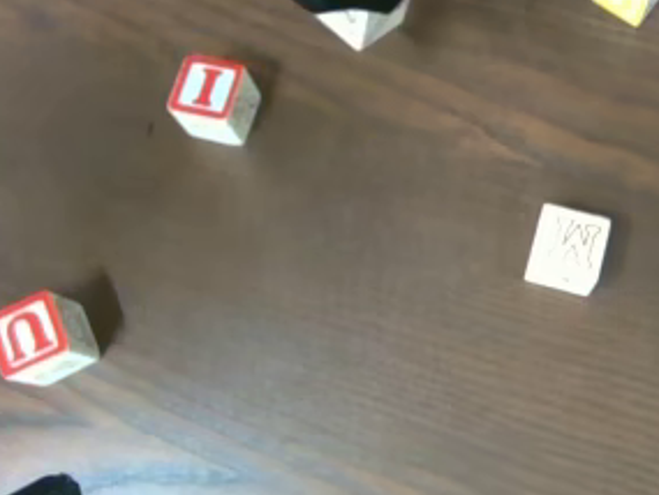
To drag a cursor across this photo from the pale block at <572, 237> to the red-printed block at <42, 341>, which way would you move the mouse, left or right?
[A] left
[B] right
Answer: A
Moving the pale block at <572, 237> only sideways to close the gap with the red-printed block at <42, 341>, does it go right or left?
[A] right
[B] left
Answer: B
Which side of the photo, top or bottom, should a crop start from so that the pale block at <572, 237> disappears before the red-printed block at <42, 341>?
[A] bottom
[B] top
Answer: B
